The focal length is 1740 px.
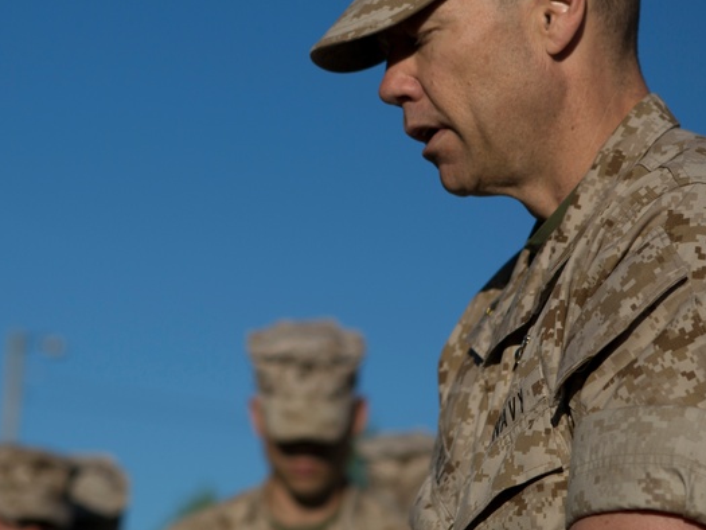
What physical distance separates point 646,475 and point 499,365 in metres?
0.59

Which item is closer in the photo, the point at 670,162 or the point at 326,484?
the point at 670,162

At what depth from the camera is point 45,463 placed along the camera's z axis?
1164 cm

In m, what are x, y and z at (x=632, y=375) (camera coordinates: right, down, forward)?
(0.35, 0.14, 2.20)

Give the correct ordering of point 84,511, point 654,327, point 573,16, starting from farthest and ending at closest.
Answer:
point 84,511, point 573,16, point 654,327

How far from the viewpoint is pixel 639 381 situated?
2189mm

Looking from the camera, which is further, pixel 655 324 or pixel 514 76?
pixel 514 76

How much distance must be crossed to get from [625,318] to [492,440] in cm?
39

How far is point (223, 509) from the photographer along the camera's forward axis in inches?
407

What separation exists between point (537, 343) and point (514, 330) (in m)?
0.11

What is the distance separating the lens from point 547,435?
238cm

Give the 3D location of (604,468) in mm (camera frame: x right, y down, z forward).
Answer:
(307, 249, 2153)

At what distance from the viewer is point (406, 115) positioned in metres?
2.83

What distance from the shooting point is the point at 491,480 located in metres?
2.44

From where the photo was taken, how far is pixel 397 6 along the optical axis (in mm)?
2679

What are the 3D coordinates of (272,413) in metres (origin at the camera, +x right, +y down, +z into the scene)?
(-0.47, 0.86, 10.04)

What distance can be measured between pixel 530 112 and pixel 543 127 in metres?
0.03

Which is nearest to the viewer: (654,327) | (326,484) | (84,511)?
(654,327)

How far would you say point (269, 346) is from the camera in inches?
404

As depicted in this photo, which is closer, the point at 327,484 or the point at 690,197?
the point at 690,197

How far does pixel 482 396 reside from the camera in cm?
272

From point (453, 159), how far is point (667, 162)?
0.40m

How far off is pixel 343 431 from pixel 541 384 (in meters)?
7.72
